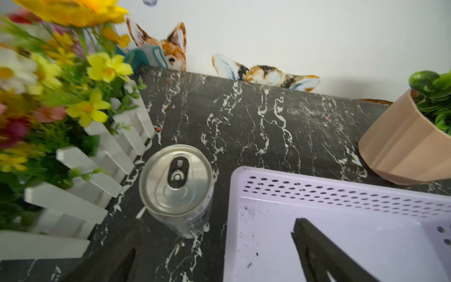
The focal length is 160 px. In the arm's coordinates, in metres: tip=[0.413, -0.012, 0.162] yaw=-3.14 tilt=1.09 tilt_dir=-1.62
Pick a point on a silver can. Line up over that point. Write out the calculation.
Silver can: pixel (176, 180)
Spot straight below the gripper: (209, 244)
Offset right in the picture ≈ -0.033 m
Offset up in the picture ≈ 0.031 m
Picture right, in the arm's axes = (cos(yaw), sin(yaw)) = (cos(-3.14), sin(-3.14)) = (-1.000, -0.002)
Picture up, in the arm's axes = (-sin(yaw), cos(yaw)) = (0.002, -1.000)
Move = offset right × picture right + offset up × picture up = -0.033 × (-1.000, -0.002) + 0.031 × (0.002, -1.000) = (0.033, -0.031) m
New position = tip + move = (0.413, -0.012) + (0.033, -0.031) = (0.446, -0.043) m
Distance to move = √(0.033² + (-0.031)²) = 0.045 m
Lined up before the move (within 0.02 m)? 0.045 ≥ 0.02, so no
